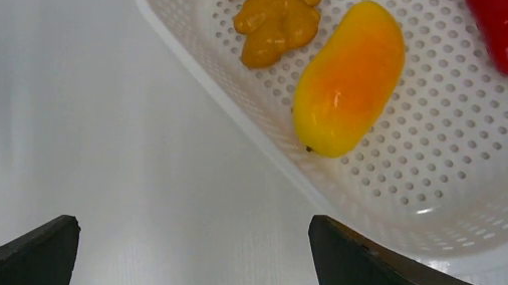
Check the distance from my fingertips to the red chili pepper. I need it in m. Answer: 0.282 meters
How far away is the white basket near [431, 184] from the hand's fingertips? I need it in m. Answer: 0.233 meters
